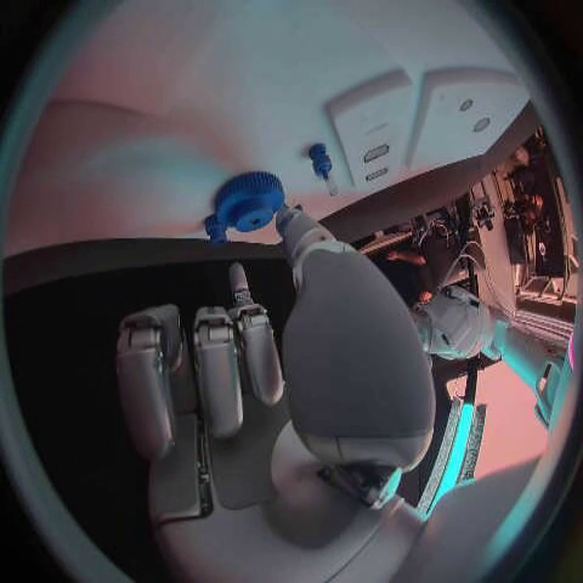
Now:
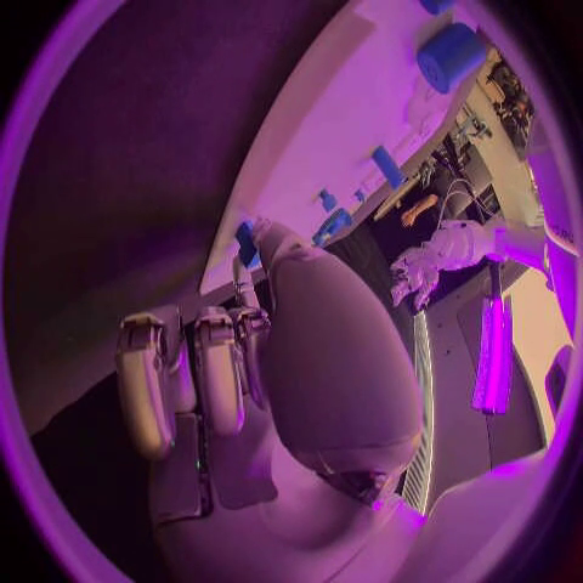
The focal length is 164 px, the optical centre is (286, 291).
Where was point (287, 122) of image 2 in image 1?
out of view
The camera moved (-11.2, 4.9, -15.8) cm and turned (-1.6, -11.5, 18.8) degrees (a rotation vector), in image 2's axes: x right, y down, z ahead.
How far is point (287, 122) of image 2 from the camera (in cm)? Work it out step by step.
In image 1: out of view, so can't triangulate
Depth by eye ~ 6.3 cm
